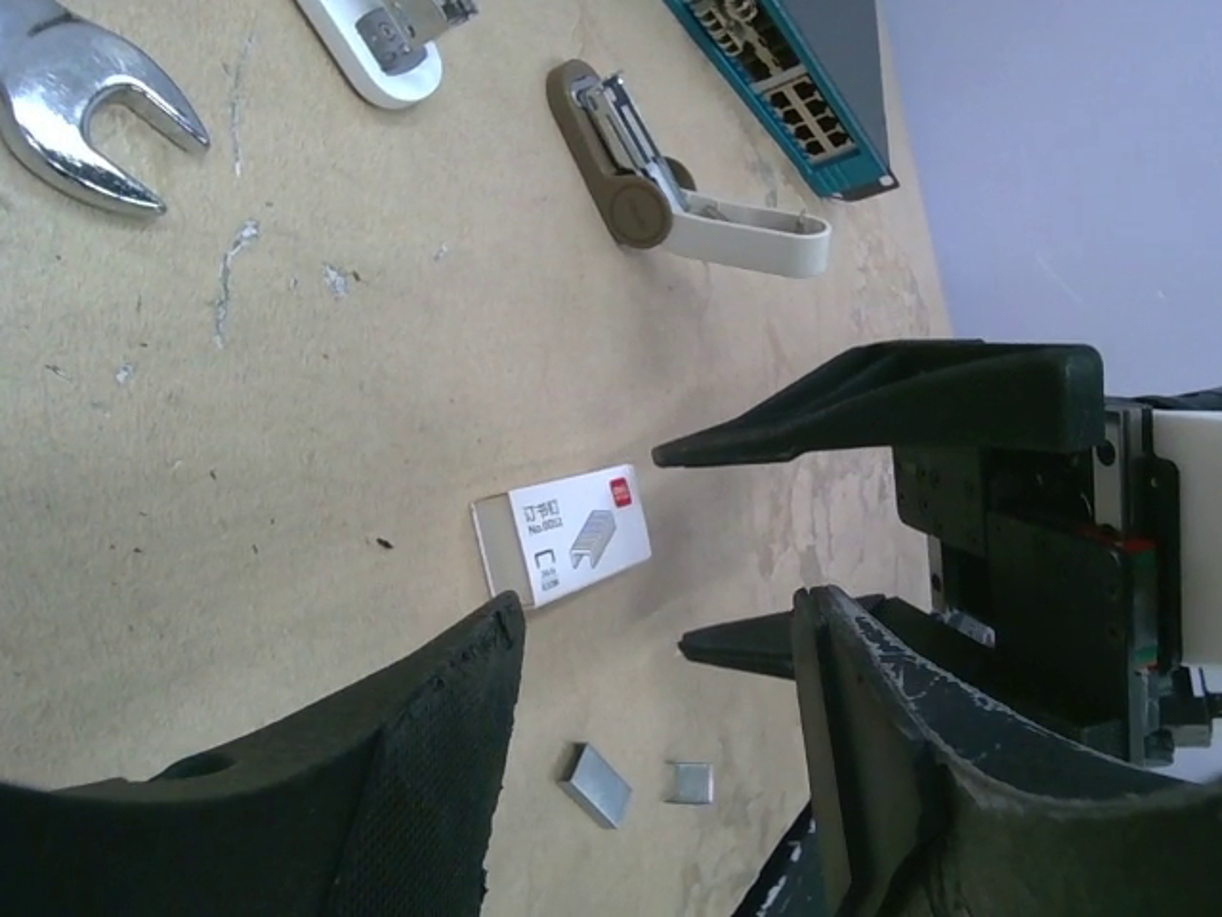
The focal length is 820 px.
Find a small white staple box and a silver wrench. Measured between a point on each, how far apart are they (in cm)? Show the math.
Small white staple box: pixel (558, 526), depth ≈ 22.2 cm
Silver wrench: pixel (58, 67), depth ≈ 14.3 cm
Offset across the image ≈ 11.3 cm
Depth offset = 22.2 - 14.3 = 7.9 cm
Total distance = √(offset across the image² + depth offset²) = √(11.3² + 7.9²) = 13.8 cm
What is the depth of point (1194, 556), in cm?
17.5
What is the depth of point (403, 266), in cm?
21.0
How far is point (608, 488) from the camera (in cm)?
24.3
